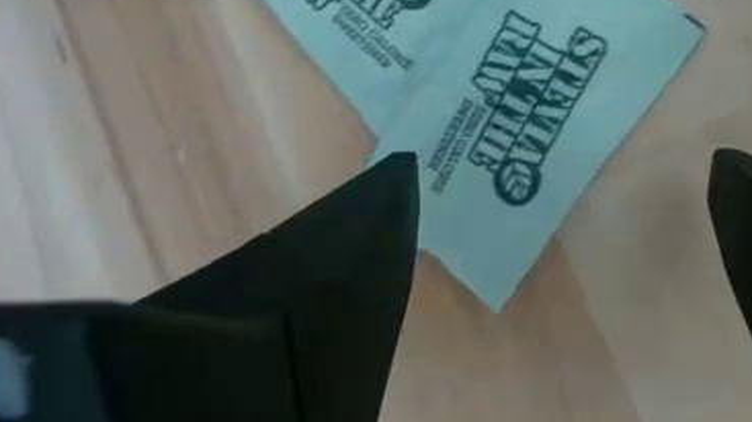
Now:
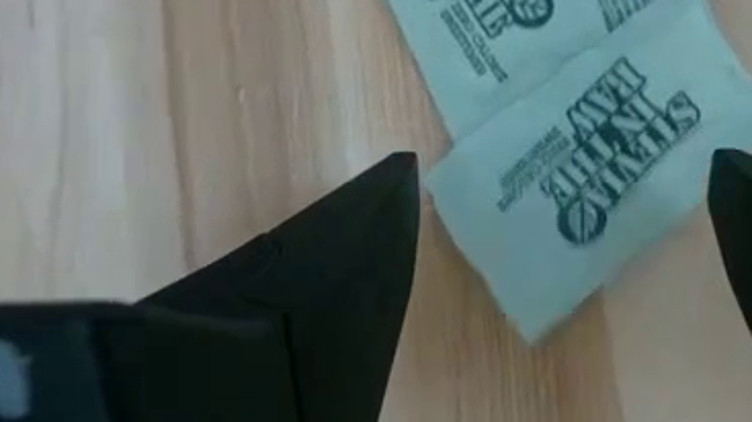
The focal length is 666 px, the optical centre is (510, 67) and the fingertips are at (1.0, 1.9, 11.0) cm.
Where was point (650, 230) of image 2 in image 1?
[586, 172]
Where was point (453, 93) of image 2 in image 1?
[366, 93]
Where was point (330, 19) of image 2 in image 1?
[238, 57]
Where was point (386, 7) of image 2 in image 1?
[282, 30]
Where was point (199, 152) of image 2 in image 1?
[160, 221]
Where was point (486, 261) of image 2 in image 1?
[436, 244]
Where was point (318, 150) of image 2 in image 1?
[265, 188]
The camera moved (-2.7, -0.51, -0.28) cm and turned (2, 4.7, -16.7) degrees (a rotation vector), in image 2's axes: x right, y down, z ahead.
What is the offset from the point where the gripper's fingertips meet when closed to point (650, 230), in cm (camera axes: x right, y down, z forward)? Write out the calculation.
Same point in image 1: (586, 172)
Lens distortion: small
With the camera's turn undone = (586, 172) rotated by (-2, -4.7, 16.7) degrees = (495, 205)
Shift in x = 495 − 650 = -155 px
Pixels from centre = 495 − 510 = -15 px
Depth = (focal length × move right − pixels from centre × move ahead) ÷ shift = (666 × (-2.7) − (-15) × (-0.28)) ÷ (-155) = (-1798.2 − 4.2) ÷ (-155) = -1802.4 ÷ (-155) = 11.6 cm
Right of the camera = (x − centre x) × depth ÷ focal length = (650 − 510) × 11.6 ÷ 666 = 2.4 cm
Down from the camera = (y − centre y) × depth ÷ focal length = (230 − 67) × 11.6 ÷ 666 = 2.8 cm
From the fingertips = (right, down, depth) − fingertips = (2.4, 2.8, 11.6) − (1.0, 1.9, 11.0) = (1.4, 0.9, 0.6) cm
If I closed now, would that point be between the fingertips? maybe
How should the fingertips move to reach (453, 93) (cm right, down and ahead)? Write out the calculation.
Same point in image 1: (366, 93)
Lens distortion: small
With the camera's turn undone = (366, 93) rotated by (-2, -4.7, 16.7) degrees = (303, 65)
Shift in x = 303 − 453 = -150 px
Pixels from centre = 303 − 510 = -207 px
Depth = (focal length × move right − pixels from centre × move ahead) ÷ shift = (666 × (-2.7) − (-207) × (-0.28)) ÷ (-150) = (-1798.2 − 57.96) ÷ (-150) = -1856.16 ÷ (-150) = 12.4 cm
Right of the camera = (x − centre x) × depth ÷ focal length = (453 − 510) × 12.4 ÷ 666 = -1.1 cm
Down from the camera = (y − centre y) × depth ÷ focal length = (93 − 67) × 12.4 ÷ 666 = 0.5 cm
From the fingertips = (right, down, depth) − fingertips = (-1.1, 0.5, 12.4) − (1.0, 1.9, 11.0) = (-2.1, -1.4, 1.4) cm
If I closed now, would that point be between the fingertips? no
